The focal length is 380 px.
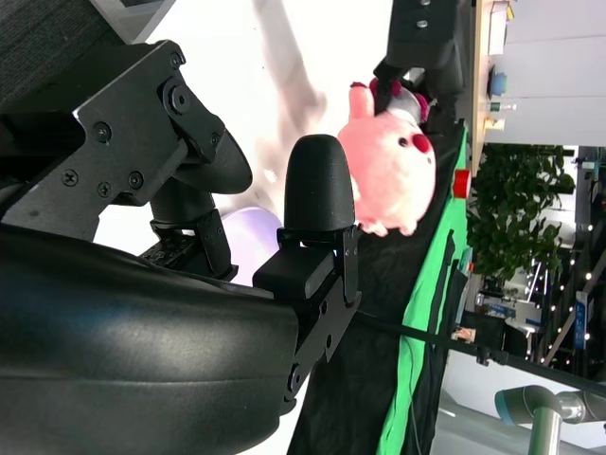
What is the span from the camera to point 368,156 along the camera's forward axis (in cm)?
39.2

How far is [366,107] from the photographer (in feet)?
1.348

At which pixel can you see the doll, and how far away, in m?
(388,161), 0.387 m
